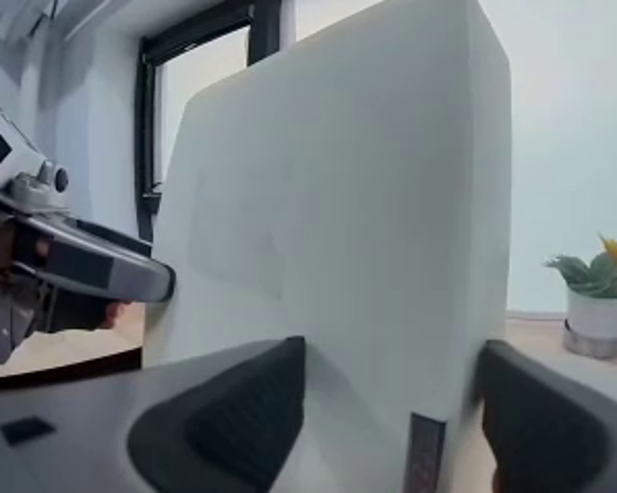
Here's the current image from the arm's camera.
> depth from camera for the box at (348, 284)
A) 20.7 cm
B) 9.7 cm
B
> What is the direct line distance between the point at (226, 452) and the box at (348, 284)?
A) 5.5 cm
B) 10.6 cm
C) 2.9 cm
A
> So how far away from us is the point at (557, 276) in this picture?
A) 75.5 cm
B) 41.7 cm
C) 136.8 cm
A
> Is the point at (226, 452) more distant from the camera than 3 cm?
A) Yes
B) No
A
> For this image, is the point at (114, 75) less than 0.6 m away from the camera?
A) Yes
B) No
B
